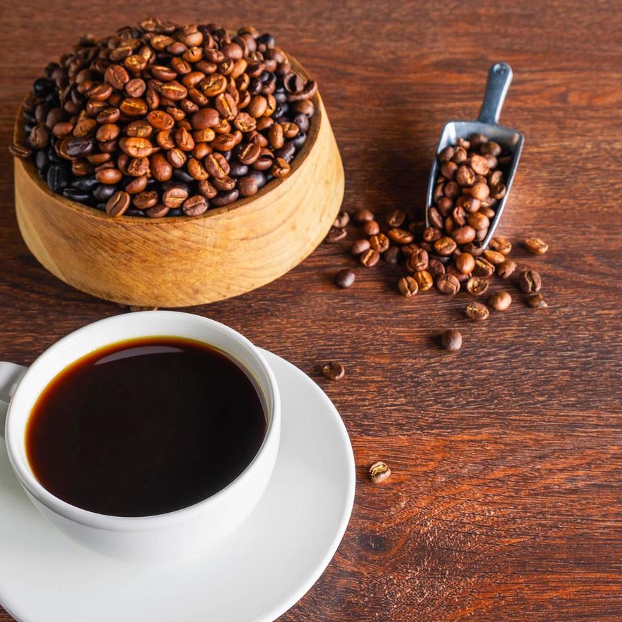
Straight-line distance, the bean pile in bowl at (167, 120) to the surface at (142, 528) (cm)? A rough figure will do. 20 cm
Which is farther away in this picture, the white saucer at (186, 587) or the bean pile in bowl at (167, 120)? The bean pile in bowl
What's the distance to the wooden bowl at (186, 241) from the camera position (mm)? 553 mm
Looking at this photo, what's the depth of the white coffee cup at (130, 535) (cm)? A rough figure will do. 44 cm
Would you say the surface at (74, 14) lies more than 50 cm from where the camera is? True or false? True
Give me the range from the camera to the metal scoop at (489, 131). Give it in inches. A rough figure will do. 26 in
